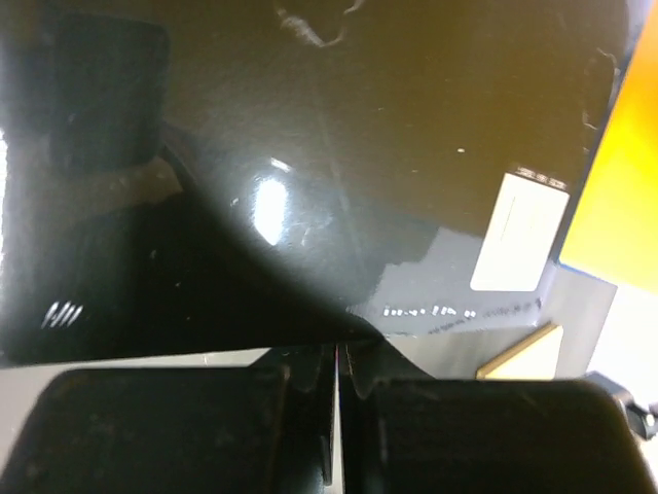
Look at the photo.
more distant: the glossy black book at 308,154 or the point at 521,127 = The point at 521,127
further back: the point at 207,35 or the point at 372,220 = The point at 372,220
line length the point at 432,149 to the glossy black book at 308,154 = 29 millimetres
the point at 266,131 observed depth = 72 millimetres
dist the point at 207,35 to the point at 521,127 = 76 millimetres
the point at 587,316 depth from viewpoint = 576 millimetres
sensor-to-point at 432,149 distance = 89 millimetres
